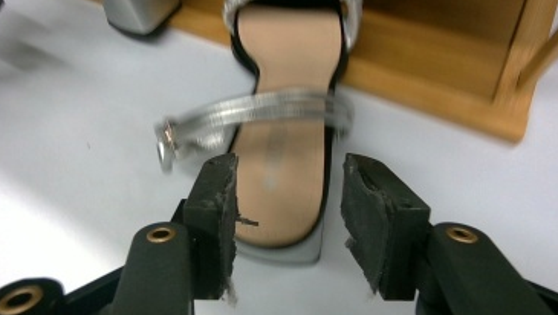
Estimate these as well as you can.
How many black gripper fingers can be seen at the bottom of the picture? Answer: There are two black gripper fingers.
Which one is closer to the lens, the point at column 436, row 240 or the loose ankle strap seen at column 259, row 113, in this image? Use a full sentence. Answer: Between the point at column 436, row 240 and the loose ankle strap seen at column 259, row 113, the one closer to the camera is the point at column 436, row 240.
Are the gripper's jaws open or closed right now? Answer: Open, with a gap between them
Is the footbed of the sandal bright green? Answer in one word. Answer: No
Is the point at column 335, row 237 or is the point at column 363, row 48 the farther one from the camera? Use a full sentence. Answer: Given the point at column 335, row 237 and the point at column 363, row 48, the farther one from the lens is the point at column 363, row 48.
